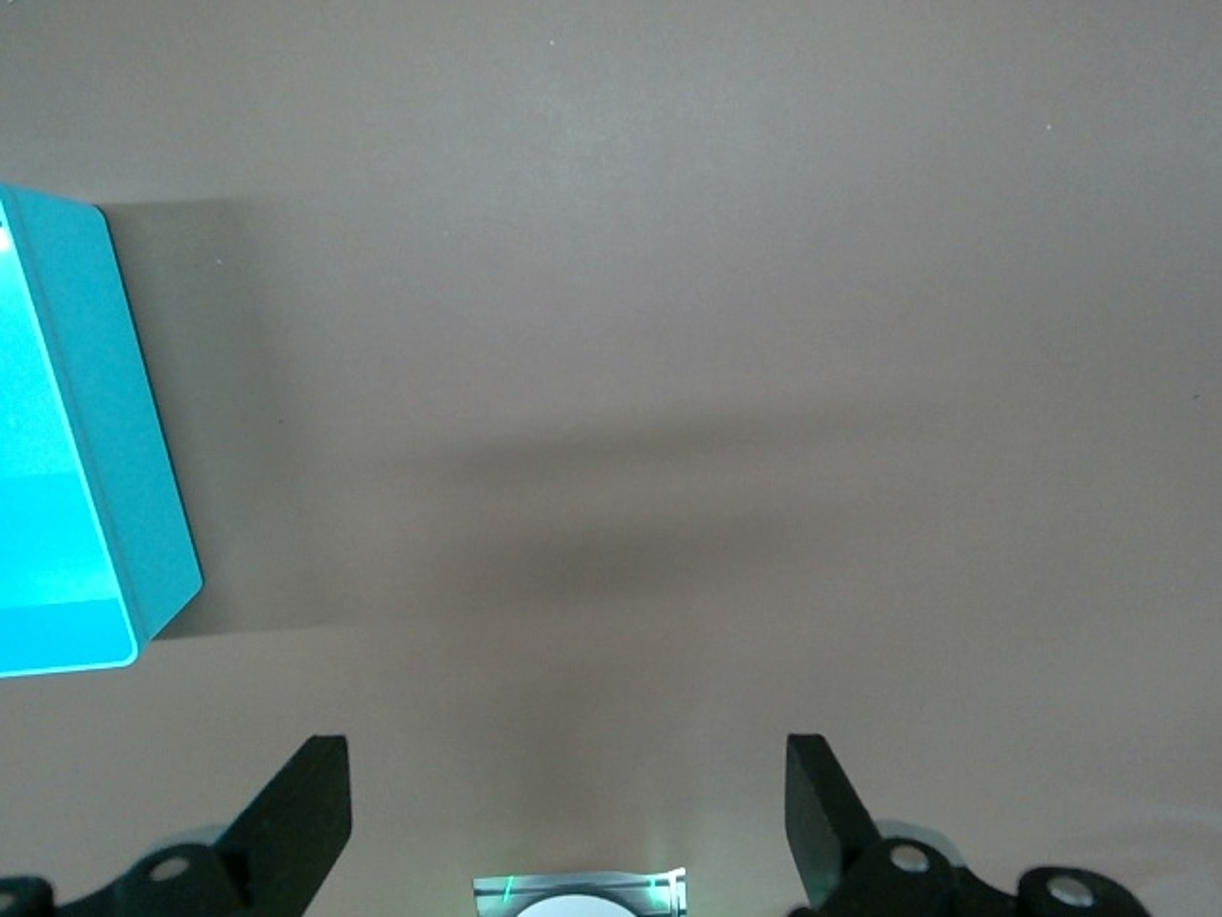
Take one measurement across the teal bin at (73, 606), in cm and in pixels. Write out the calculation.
Actual span: about 31.6 cm
Edges: (101, 216), (101, 667)
Span in the image = 667 - 216 = 451 px
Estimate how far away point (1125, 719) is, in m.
0.632
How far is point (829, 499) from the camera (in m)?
0.578
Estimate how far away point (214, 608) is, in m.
0.608
